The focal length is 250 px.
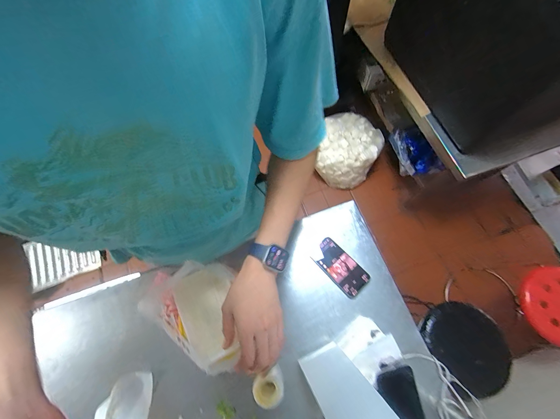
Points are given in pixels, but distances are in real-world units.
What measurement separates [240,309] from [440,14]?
1.159m

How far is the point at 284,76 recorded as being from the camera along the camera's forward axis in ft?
0.867

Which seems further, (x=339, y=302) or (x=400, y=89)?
(x=400, y=89)

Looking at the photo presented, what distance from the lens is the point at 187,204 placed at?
322 millimetres

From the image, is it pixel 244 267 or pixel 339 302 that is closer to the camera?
pixel 244 267

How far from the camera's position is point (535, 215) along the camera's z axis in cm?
156.2

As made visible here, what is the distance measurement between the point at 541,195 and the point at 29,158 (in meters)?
2.202

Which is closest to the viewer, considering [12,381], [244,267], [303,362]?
[12,381]

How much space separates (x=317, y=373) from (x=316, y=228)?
0.999 ft

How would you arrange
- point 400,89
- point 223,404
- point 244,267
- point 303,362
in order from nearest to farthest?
point 244,267 → point 303,362 → point 223,404 → point 400,89

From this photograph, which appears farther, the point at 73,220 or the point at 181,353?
the point at 181,353

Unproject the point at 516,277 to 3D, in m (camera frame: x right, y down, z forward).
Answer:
(1.165, 0.335, 1.239)

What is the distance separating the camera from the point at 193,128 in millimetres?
225

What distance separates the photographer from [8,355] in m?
0.245

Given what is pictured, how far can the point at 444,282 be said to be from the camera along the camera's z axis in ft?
4.461

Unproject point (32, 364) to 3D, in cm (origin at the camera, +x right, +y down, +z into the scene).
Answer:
(-25.2, 15.8, 25.5)

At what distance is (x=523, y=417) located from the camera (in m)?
1.085

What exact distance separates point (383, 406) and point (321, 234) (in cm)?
35.1

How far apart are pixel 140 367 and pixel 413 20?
4.690 feet

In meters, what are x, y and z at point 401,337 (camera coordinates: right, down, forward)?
(0.264, 0.278, 0.547)

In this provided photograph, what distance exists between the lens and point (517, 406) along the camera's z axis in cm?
111.0

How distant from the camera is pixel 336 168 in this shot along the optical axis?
1370 mm

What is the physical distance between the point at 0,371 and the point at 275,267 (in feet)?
0.978
